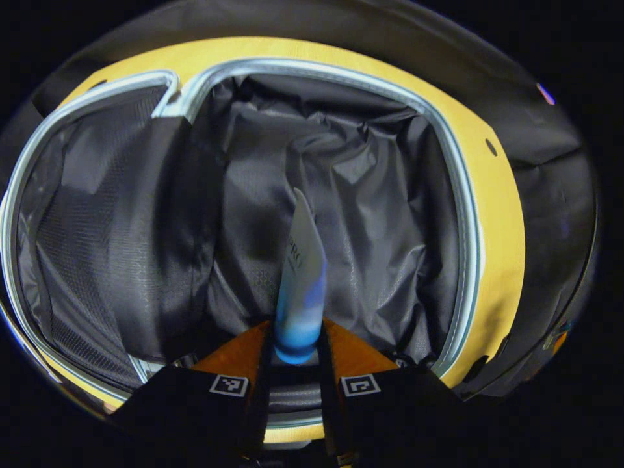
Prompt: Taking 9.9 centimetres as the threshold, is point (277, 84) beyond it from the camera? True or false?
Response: True.

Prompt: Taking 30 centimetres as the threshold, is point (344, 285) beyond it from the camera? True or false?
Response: False.

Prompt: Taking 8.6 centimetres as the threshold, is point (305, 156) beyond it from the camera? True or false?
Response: True.

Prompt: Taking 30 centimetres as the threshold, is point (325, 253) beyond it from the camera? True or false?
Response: False.

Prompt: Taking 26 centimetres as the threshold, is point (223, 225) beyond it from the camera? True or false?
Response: False.

